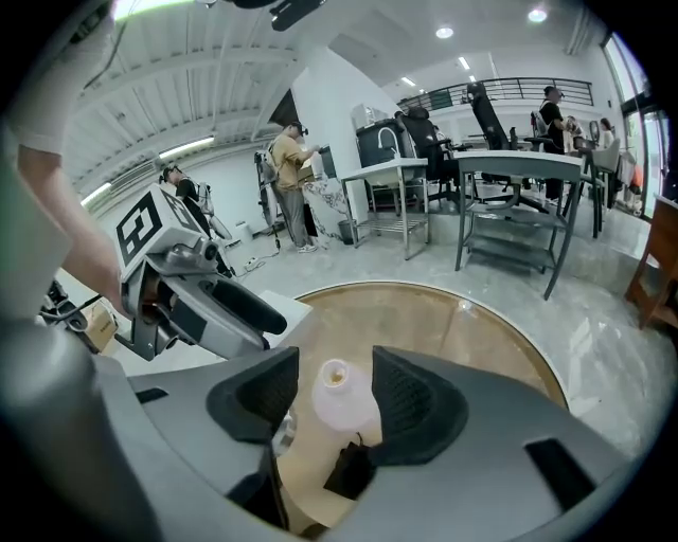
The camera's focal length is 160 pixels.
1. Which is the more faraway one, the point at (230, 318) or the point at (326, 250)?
the point at (326, 250)
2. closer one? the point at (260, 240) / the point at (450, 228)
the point at (450, 228)
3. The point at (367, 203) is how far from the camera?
2.01 m
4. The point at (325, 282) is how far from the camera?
1.37 m
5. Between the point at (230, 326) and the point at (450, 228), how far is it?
1.71 m
